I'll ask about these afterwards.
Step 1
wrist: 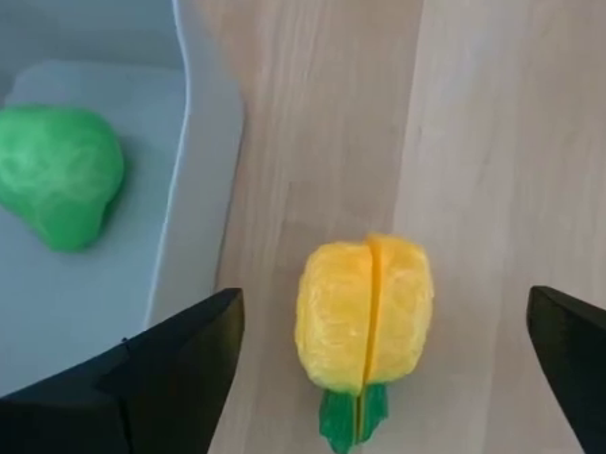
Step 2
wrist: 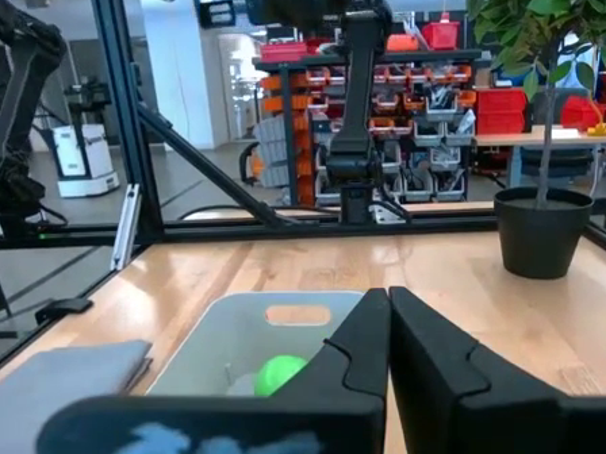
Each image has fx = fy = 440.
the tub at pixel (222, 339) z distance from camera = 37.8 cm
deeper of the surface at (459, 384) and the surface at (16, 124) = the surface at (16, 124)
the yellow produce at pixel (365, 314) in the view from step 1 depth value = 13.7 cm
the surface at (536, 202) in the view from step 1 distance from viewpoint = 17.1 cm
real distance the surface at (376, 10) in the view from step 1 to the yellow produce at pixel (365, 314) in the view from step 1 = 14.3 cm
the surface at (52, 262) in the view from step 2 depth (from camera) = 308.6 cm
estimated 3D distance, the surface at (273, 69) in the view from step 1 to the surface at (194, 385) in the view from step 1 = 16.1 cm
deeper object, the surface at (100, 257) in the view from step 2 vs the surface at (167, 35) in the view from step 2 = the surface at (167, 35) in the view from step 2
